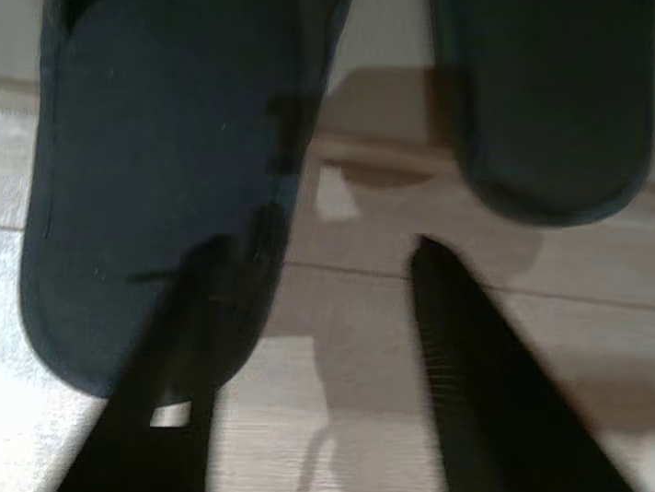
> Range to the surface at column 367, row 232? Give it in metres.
0.314 metres
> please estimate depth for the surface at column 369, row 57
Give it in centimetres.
23.1 centimetres
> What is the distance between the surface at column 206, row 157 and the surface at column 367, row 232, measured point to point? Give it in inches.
4.8 inches
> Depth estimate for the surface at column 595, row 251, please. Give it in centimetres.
34.5 centimetres
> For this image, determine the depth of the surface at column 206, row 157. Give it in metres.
0.214 metres
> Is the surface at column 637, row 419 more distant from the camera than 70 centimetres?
no
